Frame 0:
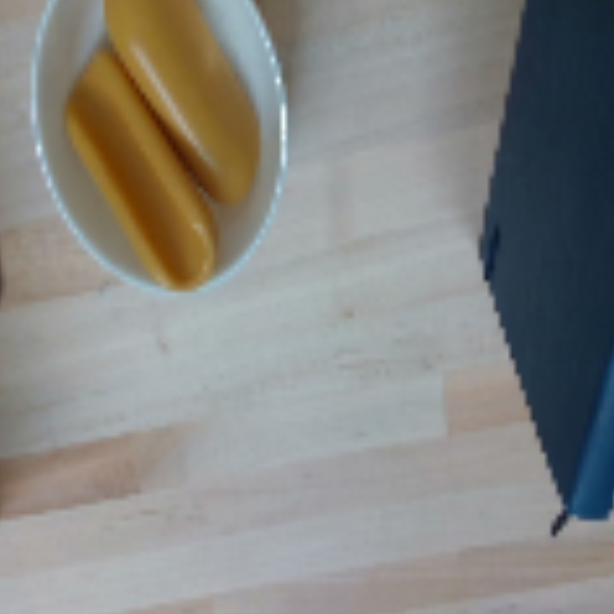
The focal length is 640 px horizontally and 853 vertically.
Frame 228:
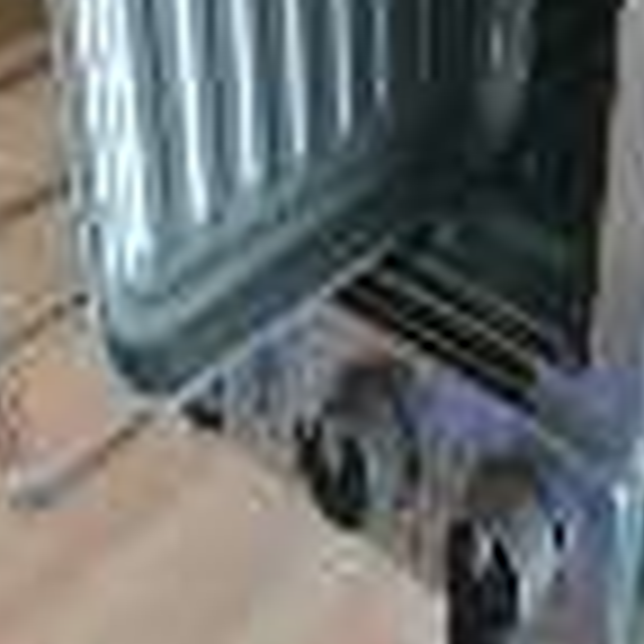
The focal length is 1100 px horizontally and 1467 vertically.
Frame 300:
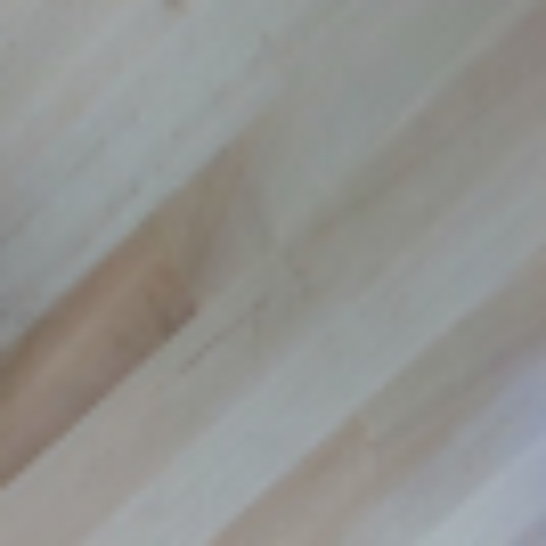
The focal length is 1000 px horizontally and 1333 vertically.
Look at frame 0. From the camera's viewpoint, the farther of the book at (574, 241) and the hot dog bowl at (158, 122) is the hot dog bowl.
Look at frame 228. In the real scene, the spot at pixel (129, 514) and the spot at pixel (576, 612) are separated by 20cm, point to point.
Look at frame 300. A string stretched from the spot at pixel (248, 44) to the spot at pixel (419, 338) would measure 11cm.
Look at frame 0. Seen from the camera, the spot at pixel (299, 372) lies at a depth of 38cm.
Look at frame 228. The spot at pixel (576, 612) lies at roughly 36cm from the camera.
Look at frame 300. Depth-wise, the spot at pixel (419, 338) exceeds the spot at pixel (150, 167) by 6cm.
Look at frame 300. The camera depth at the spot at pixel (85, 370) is 33cm.
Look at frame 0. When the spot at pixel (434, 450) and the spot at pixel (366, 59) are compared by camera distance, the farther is the spot at pixel (434, 450).
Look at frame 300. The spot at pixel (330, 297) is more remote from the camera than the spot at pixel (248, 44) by 5cm.
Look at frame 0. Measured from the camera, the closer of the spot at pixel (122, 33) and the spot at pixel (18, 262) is the spot at pixel (122, 33).
